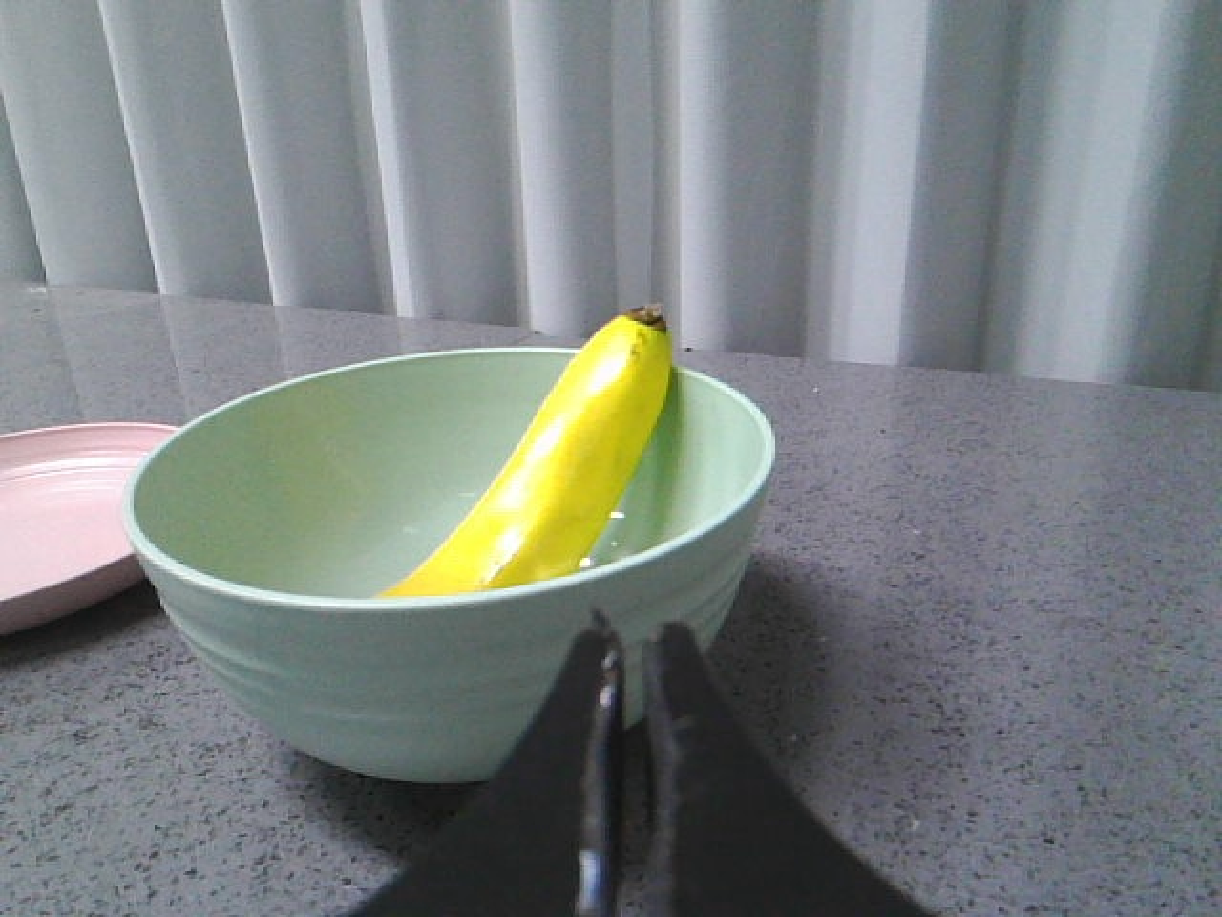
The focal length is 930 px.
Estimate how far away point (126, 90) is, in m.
0.839
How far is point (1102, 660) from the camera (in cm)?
33.7
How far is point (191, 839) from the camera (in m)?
0.269
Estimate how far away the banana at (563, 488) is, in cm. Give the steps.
Real span ≈ 4.3 cm
Edges: (515, 449), (606, 523)
Span in the image = √((606 - 515)² + (523 - 449)²) = 117 px
Distance from the camera = focal length × real span / span in the image = 930 × 4.3 / 117 = 34.2 cm
